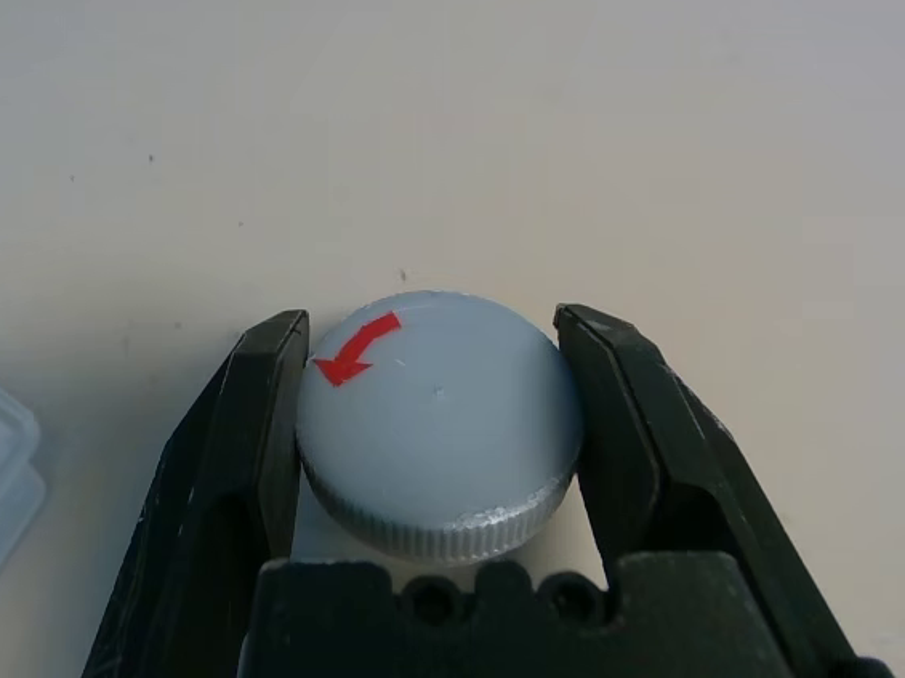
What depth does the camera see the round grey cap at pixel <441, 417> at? 10.7 centimetres.
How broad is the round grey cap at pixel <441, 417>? 4.8 centimetres.
